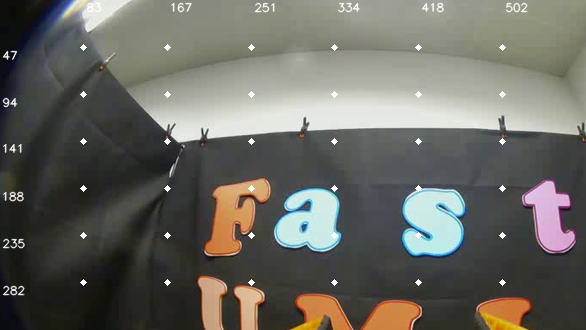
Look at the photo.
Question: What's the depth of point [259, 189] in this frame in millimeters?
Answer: 1029 mm

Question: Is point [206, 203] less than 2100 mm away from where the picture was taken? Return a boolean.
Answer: True

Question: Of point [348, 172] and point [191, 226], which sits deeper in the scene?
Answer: Point [191, 226]

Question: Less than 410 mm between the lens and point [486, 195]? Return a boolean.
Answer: False

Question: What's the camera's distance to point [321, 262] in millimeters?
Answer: 755 mm

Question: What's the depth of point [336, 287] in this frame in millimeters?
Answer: 688 mm

